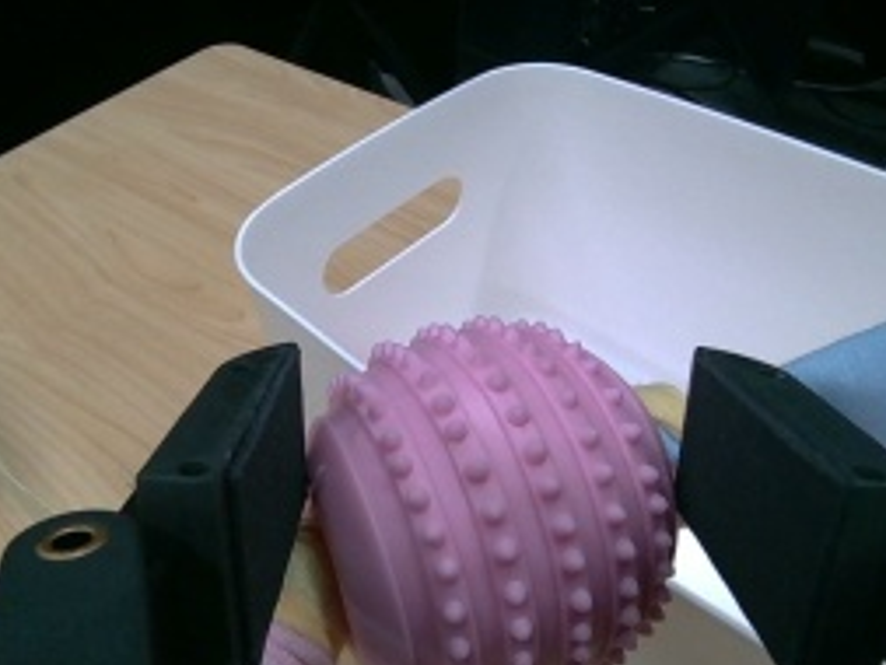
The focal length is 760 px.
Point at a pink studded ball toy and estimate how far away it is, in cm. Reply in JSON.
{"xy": [488, 509], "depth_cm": 9.0}
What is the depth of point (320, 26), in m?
1.47
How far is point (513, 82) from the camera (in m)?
0.33
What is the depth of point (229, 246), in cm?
49.2
